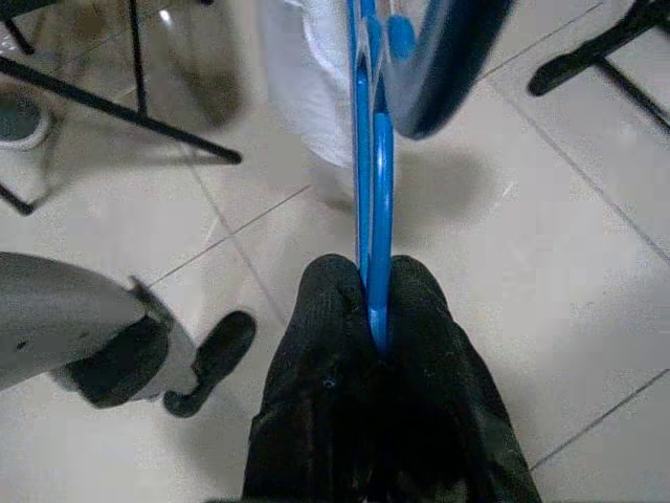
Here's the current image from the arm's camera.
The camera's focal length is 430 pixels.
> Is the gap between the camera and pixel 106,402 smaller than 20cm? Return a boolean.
false
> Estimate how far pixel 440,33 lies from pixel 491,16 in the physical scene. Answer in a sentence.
The actual distance between pixel 491,16 and pixel 440,33 is close to 0.8cm.
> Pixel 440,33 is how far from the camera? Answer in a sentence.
The depth of pixel 440,33 is 6.5cm.
